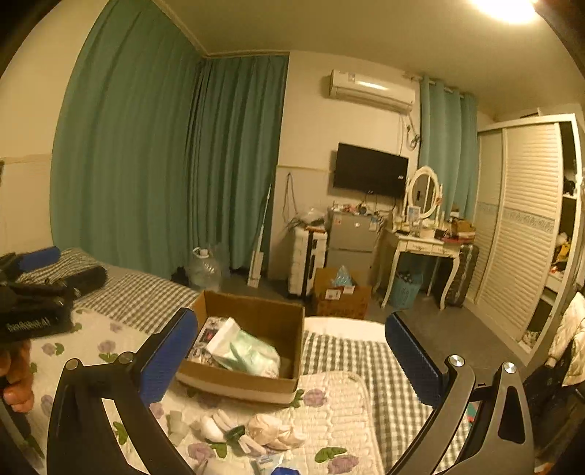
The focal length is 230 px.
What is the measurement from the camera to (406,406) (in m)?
0.300

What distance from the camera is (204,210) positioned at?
2246 millimetres

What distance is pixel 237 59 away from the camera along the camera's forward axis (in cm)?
179.5

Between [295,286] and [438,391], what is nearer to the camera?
[438,391]

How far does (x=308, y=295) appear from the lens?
77.92 inches

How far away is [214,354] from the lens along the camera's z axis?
33.0cm

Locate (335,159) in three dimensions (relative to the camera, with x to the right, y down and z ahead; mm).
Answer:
(422, -834, 2045)

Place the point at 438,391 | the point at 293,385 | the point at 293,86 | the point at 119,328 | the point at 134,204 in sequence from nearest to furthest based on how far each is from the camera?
the point at 438,391 → the point at 293,385 → the point at 119,328 → the point at 134,204 → the point at 293,86

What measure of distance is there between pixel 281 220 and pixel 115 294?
181.8 cm

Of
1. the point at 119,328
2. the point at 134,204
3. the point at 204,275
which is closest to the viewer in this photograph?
the point at 119,328

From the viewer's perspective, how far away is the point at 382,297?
2.061 m

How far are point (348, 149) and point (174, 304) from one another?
1.949 metres

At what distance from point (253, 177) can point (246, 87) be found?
39.85 inches

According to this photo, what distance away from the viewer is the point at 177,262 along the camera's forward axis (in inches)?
82.31

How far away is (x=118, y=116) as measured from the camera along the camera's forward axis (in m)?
0.938

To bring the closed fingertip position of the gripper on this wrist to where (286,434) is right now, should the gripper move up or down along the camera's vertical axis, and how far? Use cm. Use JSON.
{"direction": "down", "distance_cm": 25.5}

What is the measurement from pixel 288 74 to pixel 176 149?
4.472 ft

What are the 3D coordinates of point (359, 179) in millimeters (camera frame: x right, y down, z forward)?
(636, -628, 2016)

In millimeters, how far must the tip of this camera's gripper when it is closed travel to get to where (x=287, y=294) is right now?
2003

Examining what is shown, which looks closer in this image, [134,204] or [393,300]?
[134,204]

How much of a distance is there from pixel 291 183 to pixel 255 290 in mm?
1088

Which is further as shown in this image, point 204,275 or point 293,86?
point 293,86

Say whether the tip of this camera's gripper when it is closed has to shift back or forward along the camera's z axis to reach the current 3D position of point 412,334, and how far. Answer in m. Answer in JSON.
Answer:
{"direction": "back", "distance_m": 0.049}

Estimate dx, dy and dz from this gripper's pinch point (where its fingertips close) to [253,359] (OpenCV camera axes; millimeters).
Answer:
(-67, 159, 218)

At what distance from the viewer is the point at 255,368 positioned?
1.109ft

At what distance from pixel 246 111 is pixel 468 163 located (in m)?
2.477

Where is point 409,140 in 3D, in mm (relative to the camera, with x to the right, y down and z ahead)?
(1220, -1089, 1940)
